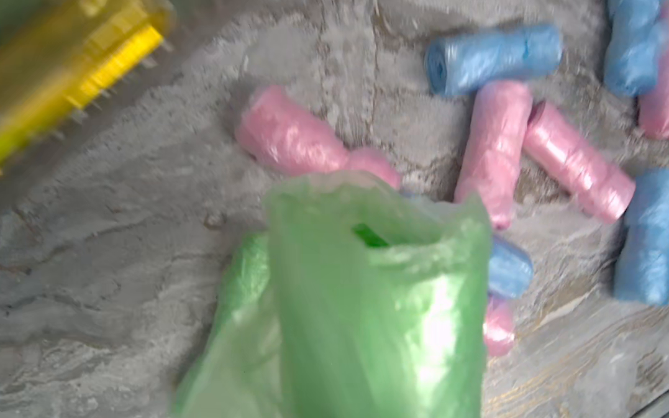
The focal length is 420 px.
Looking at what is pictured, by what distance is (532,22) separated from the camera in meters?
0.32

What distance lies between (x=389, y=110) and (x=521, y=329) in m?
0.18

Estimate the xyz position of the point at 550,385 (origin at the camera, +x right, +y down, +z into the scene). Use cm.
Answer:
(16.1, 12.3, 28.7)

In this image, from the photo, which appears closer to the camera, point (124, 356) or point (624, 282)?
point (124, 356)

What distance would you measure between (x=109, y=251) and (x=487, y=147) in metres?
0.24

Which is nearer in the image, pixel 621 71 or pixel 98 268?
pixel 98 268

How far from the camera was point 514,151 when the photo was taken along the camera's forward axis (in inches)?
10.66

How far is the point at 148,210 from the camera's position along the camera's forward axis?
0.27m

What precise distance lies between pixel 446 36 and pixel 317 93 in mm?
108

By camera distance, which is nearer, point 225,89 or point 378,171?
point 378,171

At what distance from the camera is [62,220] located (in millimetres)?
268

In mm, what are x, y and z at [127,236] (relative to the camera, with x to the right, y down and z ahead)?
(-122, 16, 271)

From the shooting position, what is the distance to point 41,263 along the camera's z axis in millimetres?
264

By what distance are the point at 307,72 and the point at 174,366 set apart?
0.20 m

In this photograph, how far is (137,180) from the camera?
10.84 inches

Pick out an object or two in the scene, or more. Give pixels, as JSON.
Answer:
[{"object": "green roll", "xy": [370, 349]}]

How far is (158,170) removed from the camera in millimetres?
277

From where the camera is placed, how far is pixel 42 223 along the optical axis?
0.875 feet
